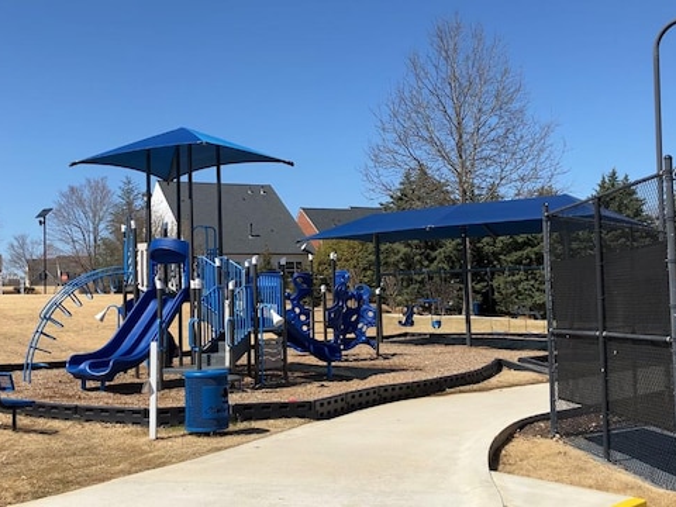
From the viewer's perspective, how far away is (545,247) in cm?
947

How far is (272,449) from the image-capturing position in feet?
27.1

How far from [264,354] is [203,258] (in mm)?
2018

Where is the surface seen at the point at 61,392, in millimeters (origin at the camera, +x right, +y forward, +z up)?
(-4551, 12493, -2283)

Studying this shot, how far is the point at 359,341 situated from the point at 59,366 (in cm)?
669

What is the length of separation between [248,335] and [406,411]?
11.6ft

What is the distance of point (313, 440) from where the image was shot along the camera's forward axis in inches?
348

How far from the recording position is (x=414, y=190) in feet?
121

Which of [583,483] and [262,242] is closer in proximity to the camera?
[583,483]

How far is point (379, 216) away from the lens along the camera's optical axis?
24.7 meters

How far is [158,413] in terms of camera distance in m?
9.73

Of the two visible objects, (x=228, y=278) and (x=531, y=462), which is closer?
(x=531, y=462)

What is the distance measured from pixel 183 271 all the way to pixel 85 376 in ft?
8.97

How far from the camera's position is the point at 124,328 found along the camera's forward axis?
13144 mm

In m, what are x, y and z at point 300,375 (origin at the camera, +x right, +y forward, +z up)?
(-0.74, 15.24, -2.41)

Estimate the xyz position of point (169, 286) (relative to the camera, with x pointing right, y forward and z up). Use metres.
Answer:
(-3.16, 14.33, -0.62)

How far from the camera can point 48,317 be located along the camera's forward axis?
43.4 feet

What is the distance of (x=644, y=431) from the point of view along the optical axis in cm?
987

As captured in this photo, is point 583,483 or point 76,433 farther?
point 76,433

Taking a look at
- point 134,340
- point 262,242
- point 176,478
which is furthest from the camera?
point 262,242

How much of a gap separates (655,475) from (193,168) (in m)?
11.6

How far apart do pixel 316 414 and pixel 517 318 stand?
28.0 meters

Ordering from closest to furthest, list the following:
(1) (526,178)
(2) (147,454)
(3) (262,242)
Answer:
(2) (147,454) < (1) (526,178) < (3) (262,242)
